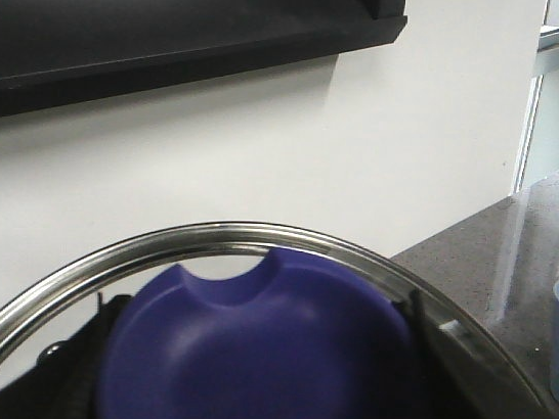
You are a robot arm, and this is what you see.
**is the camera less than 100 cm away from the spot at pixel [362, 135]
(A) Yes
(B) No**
A

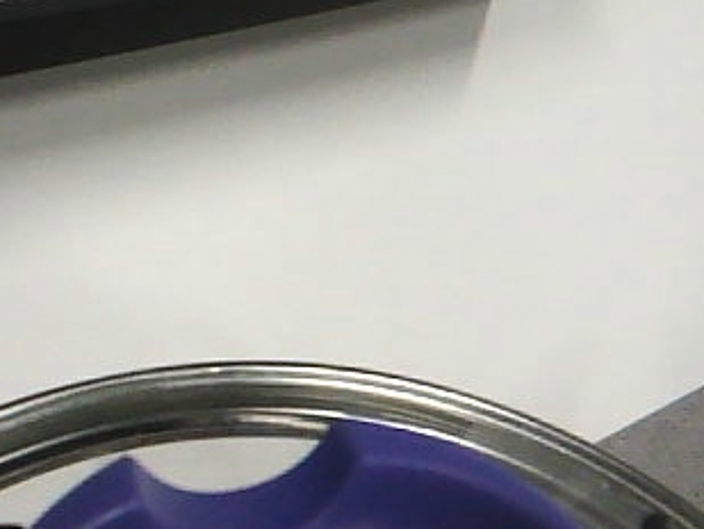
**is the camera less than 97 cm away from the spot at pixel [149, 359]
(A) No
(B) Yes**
B

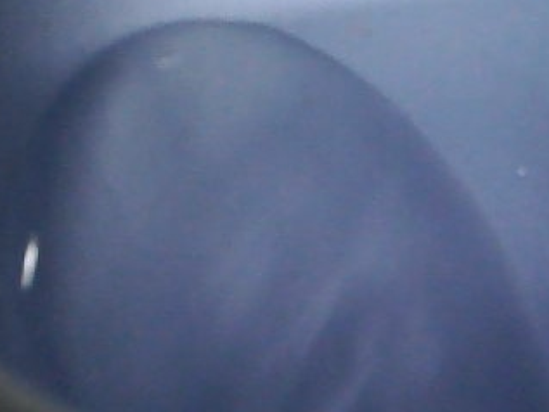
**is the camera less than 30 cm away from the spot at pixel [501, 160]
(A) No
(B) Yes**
B

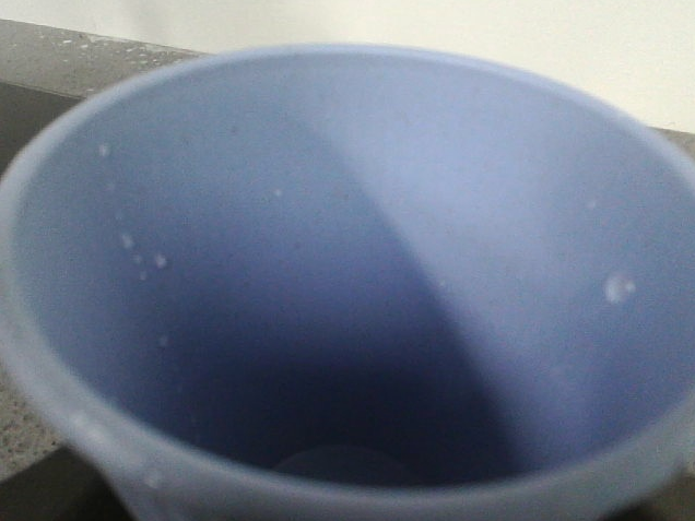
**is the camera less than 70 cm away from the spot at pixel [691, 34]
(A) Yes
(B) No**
A

